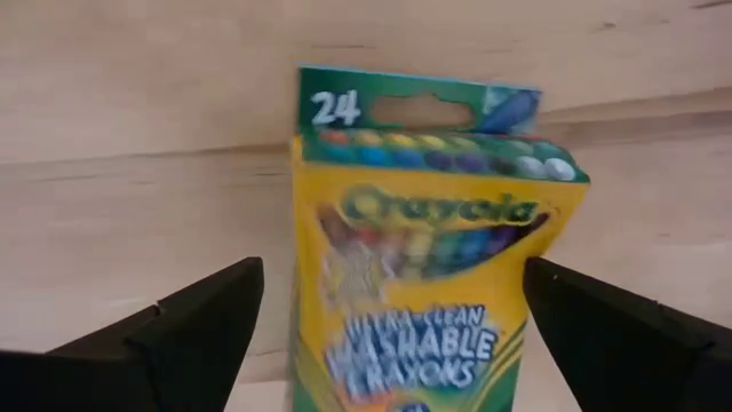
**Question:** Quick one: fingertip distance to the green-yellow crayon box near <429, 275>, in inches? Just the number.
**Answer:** 0.3

